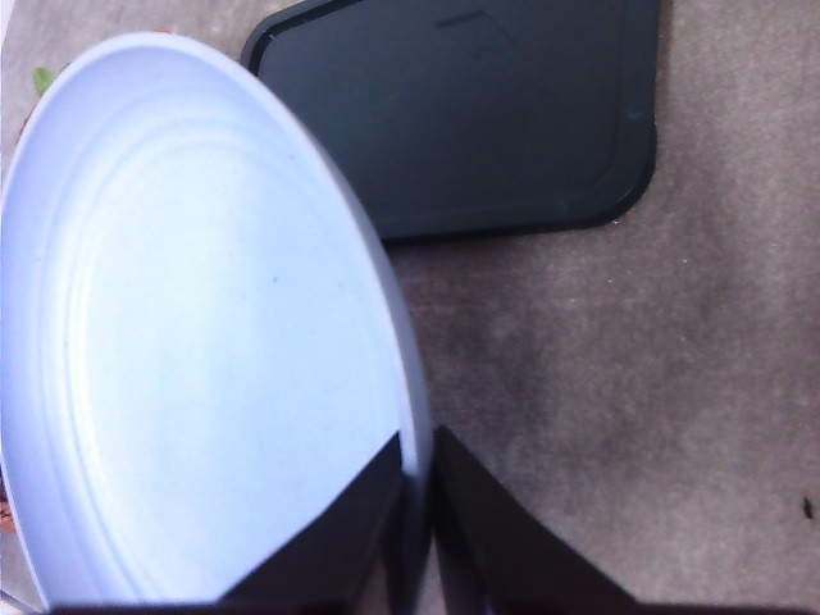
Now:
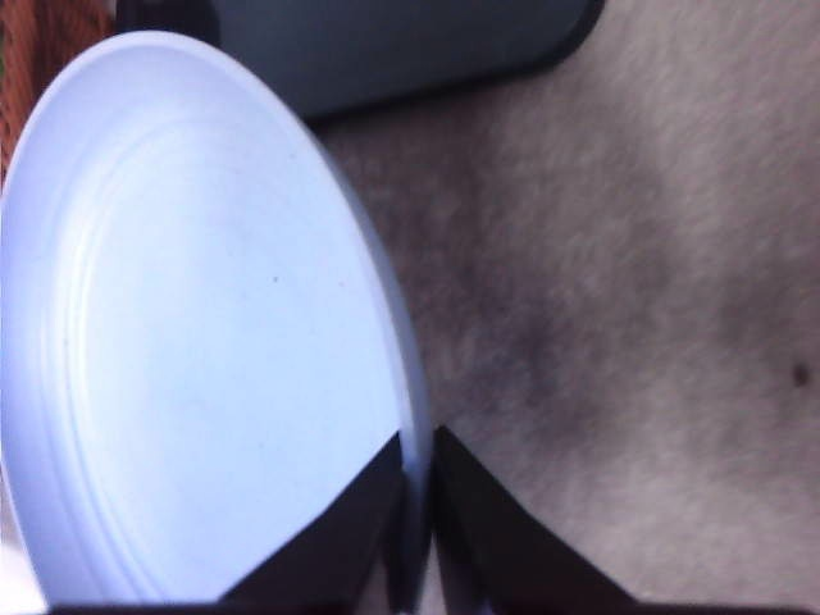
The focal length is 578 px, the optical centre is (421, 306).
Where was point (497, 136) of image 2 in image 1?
[553, 273]
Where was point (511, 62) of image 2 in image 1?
[570, 216]
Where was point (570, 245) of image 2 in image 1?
[612, 373]
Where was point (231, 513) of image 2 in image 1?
hidden
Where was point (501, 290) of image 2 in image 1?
[547, 405]
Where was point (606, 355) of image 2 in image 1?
[641, 476]
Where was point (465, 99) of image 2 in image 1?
[527, 240]
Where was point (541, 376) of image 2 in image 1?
[579, 488]
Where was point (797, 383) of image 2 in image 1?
[811, 519]
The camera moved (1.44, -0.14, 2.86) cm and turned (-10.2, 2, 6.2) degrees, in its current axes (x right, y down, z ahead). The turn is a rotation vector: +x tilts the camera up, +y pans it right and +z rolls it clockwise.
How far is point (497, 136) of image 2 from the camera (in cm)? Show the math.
Same point in image 1: (553, 273)
Lens distortion: small
With the camera's turn undone = (553, 273) rotated by (10.2, -2, -6.2) degrees = (525, 155)
Parallax in x = 525 − 497 = 28 px
Pixels from centre = 525 − 421 = 104 px
Depth = (focal length × move right − pixels from centre × move ahead) / parallax = (578 × 1.44 − 104 × 2.86) / 28 = (832.32 − 297.44) / 28 = 534.88 / 28 = 19.1 cm
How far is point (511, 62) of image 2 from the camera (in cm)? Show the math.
Same point in image 1: (570, 216)
Lens distortion: small
With the camera's turn undone = (570, 216) rotated by (10.2, -2, -6.2) degrees = (539, 92)
Parallax in y = 92 − 62 = 30 px
Pixels from centre = 92 − 306 = -214 px
Depth = (focal length × move down − pixels from centre × move ahead) / parallax = (578 × (-0.14) − (-214) × 2.86) / 30 = (-80.92 − (-612.04)) / 30 = 531.12 / 30 = 17.7 cm
